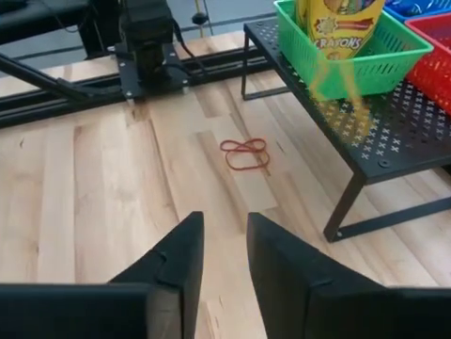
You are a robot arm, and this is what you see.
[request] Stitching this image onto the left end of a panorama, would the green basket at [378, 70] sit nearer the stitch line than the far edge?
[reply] yes
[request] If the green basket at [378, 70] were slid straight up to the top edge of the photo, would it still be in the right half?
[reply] yes
